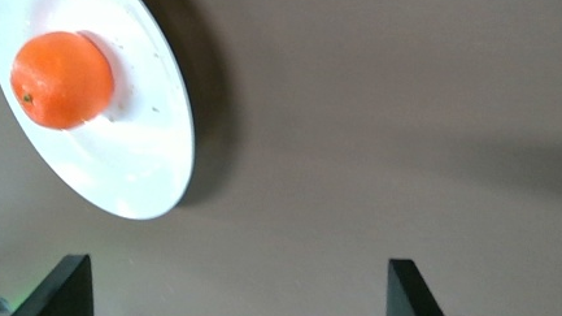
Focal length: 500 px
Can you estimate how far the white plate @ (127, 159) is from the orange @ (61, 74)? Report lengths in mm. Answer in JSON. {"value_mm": 92}
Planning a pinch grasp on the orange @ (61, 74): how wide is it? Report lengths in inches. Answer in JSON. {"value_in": 2.6}
